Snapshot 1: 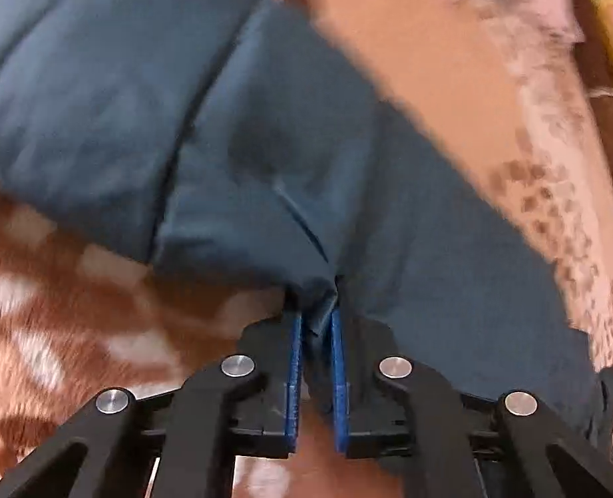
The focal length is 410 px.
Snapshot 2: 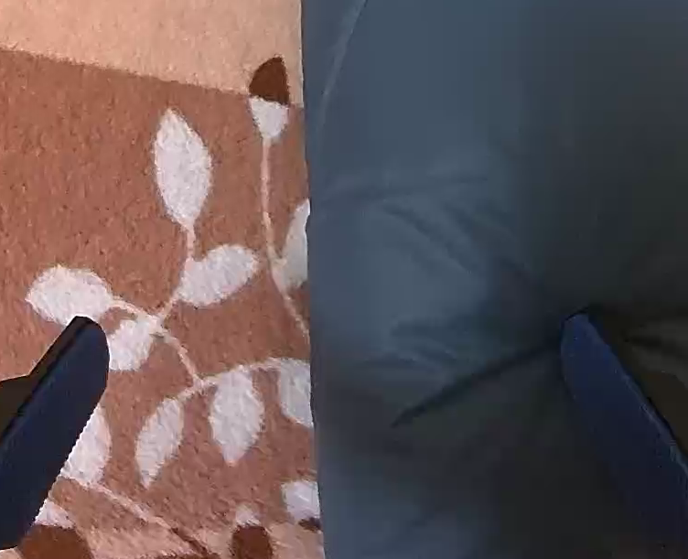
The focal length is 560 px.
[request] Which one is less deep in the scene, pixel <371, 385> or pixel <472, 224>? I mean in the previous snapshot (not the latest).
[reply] Pixel <371, 385> is nearer.
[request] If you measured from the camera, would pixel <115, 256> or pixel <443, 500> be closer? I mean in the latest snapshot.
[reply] Looks like pixel <443, 500>.
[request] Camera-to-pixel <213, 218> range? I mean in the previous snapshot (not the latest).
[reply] 108 mm.
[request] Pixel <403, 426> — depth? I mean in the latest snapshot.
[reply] The depth is 119 mm.
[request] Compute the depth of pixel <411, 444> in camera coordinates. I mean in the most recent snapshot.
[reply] Estimated at 118 mm.
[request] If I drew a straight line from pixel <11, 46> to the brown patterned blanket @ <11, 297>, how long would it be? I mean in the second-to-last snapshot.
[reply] ~72 mm
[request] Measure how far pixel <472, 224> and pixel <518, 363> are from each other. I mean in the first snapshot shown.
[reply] They're about 86 mm apart.
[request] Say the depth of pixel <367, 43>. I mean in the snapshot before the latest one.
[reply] The depth is 221 mm.
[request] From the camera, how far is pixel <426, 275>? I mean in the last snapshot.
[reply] 115 mm.
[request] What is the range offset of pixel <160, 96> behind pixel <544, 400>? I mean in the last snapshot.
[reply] It's 54 mm farther away.
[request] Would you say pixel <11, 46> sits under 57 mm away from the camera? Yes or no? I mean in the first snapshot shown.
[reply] no
